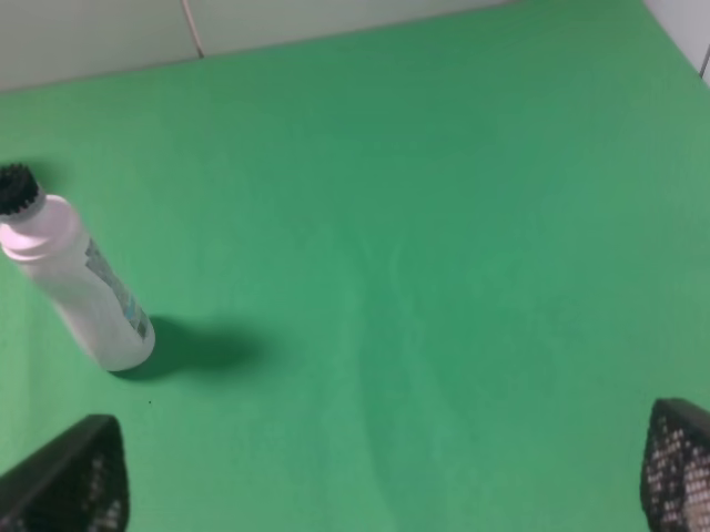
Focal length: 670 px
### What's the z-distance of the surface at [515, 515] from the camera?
35.9 centimetres

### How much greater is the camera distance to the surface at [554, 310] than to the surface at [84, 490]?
34.5 centimetres

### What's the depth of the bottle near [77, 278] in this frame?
35.6 centimetres

